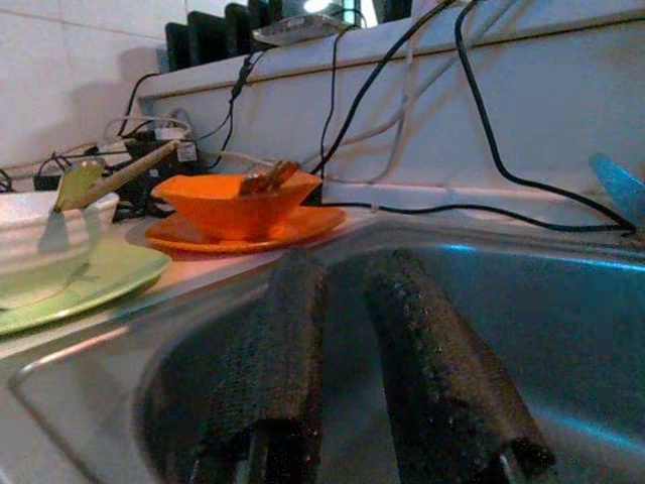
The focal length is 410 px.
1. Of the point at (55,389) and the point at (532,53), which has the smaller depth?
The point at (55,389)
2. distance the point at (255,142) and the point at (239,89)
About 10.8 centimetres
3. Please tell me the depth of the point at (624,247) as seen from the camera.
About 35.6 centimetres
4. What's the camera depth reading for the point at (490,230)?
About 44.0 centimetres
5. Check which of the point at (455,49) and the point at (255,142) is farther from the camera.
The point at (255,142)
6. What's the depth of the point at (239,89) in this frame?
About 58.7 centimetres
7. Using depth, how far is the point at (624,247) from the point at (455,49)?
About 26.3 centimetres
